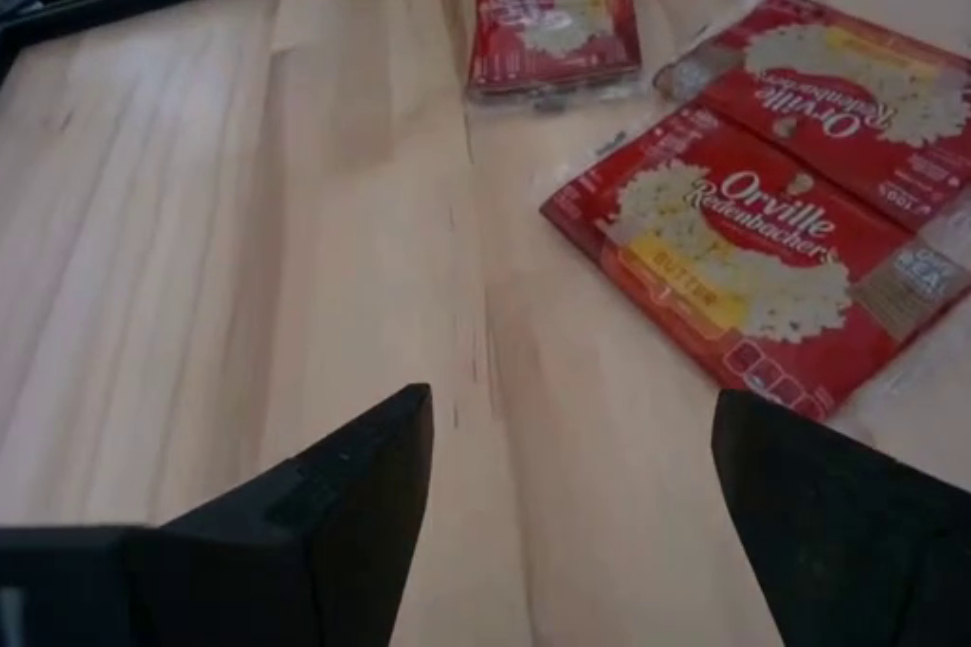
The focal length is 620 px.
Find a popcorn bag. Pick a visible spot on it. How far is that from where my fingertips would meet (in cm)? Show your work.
Where the fingertips would meet: at (584, 419), depth ≈ 11.0 cm
Popcorn bag: at (791, 287), depth ≈ 25.1 cm
Forward = object depth - fingertip depth = 25.1 - 11.0 = 14.1 cm
Right of the fingertips ≈ 9.8 cm
Down from the fingertips ≈ -2.9 cm
Total distance = √(forward² + right² + down²) = √(14.1² + 9.8² + (-2.9)²) = 17.4 cm
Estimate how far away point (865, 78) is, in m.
0.306
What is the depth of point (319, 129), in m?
0.393
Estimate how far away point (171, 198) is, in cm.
38.4
